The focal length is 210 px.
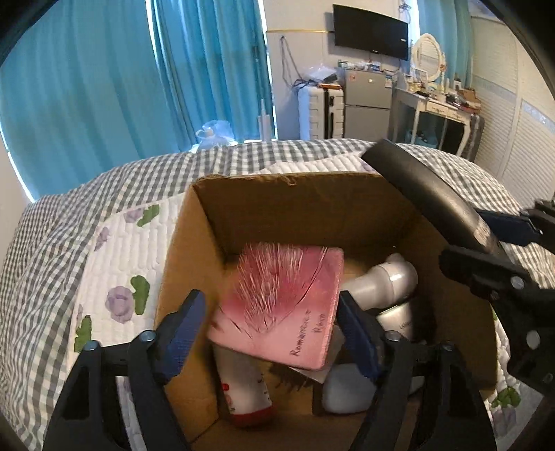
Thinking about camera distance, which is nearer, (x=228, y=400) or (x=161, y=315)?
(x=161, y=315)

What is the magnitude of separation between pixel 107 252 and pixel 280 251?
253 mm

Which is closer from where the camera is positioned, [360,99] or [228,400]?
[228,400]

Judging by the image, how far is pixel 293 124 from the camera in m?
1.756

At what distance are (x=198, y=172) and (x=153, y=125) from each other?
141.1 centimetres

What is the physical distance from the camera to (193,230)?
14.3 centimetres

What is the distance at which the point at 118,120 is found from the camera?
2.870 feet

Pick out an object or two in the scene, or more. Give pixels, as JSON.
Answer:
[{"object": "bed", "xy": [51, 243]}]

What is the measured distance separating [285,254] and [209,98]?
2.015 meters

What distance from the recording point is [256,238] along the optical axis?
20.2 cm

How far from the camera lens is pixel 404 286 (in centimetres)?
16.5

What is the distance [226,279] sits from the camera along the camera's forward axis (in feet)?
0.700

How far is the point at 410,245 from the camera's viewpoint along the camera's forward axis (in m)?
0.193

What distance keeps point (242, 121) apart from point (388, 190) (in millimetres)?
1954

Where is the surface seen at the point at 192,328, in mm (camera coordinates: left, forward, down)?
(36, 89, 43)

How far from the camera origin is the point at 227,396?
0.426ft

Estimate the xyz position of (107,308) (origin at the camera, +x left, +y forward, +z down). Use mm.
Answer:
(184, 181, 81)

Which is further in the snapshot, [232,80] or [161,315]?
[232,80]
